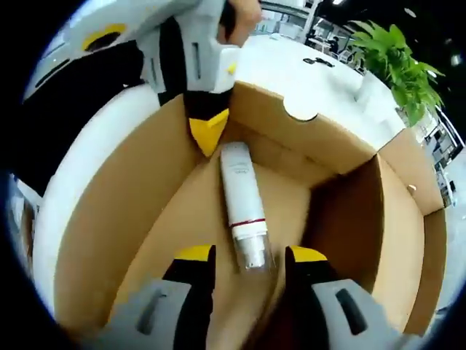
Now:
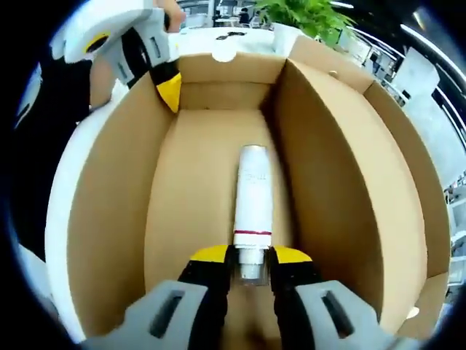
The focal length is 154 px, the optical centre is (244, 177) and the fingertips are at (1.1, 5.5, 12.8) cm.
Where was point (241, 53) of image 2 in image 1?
[322, 119]
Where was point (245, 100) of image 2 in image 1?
[301, 174]
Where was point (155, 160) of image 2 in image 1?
[168, 199]
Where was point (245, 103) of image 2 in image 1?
[299, 177]
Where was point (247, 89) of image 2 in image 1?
[308, 165]
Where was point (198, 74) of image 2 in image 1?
[256, 118]
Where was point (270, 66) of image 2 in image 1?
[351, 155]
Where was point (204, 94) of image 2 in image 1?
[256, 143]
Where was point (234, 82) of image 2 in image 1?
[298, 151]
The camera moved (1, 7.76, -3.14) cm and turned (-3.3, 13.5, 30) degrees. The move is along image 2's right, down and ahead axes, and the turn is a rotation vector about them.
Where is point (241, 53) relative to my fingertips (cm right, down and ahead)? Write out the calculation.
Same point in image 1: (322, 119)
Lens distortion: too large to triangulate
Depth by eye ≈ 13.9 cm
Right of the camera ≈ -0.4 cm
Down from the camera ≈ -14.8 cm
Offset = (right, down, depth) - fingertips = (-0.4, -14.8, 13.9) - (1.1, 5.5, 12.8) = (-1.5, -20.3, 1.1) cm
Between the fingers? no
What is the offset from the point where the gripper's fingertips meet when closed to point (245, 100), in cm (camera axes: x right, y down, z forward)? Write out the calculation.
Same point in image 1: (301, 174)
Lens distortion: too large to triangulate
Depth by eye ≈ 20.1 cm
Right of the camera ≈ 0.2 cm
Down from the camera ≈ -11.1 cm
Offset = (right, down, depth) - fingertips = (0.2, -11.1, 20.1) - (1.1, 5.5, 12.8) = (-0.9, -16.6, 7.3) cm
Between the fingers? no
